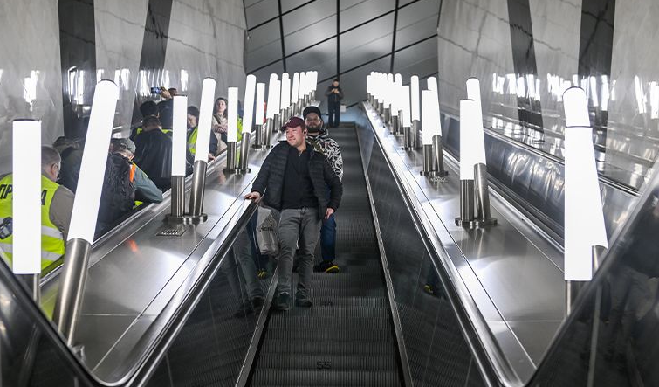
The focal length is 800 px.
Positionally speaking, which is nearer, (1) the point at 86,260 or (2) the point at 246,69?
(1) the point at 86,260

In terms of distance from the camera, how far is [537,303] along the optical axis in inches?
139

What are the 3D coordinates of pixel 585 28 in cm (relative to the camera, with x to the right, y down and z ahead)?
(320, -206, 993)

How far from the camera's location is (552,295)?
145 inches

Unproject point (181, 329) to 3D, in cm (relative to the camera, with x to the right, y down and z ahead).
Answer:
(-63, 58, 339)

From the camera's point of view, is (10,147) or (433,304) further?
(10,147)

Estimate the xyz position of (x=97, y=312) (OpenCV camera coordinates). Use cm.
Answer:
(-102, 52, 352)

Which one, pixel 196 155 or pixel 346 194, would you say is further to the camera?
pixel 346 194

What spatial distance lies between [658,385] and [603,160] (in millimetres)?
7294

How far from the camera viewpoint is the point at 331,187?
6668 millimetres

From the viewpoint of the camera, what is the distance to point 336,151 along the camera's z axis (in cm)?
790

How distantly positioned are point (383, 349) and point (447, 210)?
3.75 feet

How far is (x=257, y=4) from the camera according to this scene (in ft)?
85.9

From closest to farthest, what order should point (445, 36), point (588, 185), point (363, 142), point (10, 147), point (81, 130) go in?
1. point (588, 185)
2. point (10, 147)
3. point (81, 130)
4. point (363, 142)
5. point (445, 36)

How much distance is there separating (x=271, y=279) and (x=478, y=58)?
13.3 metres

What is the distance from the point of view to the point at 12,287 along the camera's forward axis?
1.77 metres

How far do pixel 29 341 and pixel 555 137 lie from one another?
9.87m

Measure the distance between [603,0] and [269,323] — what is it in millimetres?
5686

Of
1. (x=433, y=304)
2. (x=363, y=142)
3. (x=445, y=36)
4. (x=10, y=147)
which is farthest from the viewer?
(x=445, y=36)

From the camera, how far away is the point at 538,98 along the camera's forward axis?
12336 mm

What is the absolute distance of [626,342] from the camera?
5.52ft

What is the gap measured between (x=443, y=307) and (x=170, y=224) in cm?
245

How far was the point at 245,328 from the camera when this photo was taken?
17.4 ft
